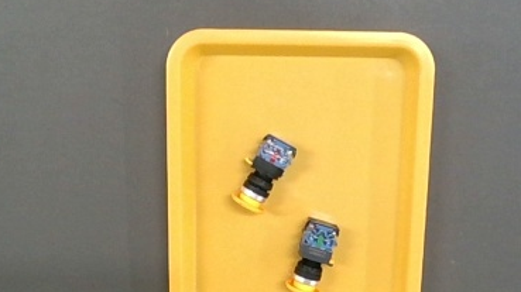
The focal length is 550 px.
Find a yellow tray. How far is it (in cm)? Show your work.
Location: (345, 96)
Opposite edges: (169, 188), (426, 192)
Span in pixels = √((426 - 169)² + (192 - 188)²) = 257 px
Physical span ≈ 26.4 cm
Depth = focal length × physical span / span in pixels = 550 × 26.4 / 257 = 56.5 cm
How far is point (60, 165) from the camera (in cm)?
59.5
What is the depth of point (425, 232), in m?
0.589
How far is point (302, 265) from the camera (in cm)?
57.1
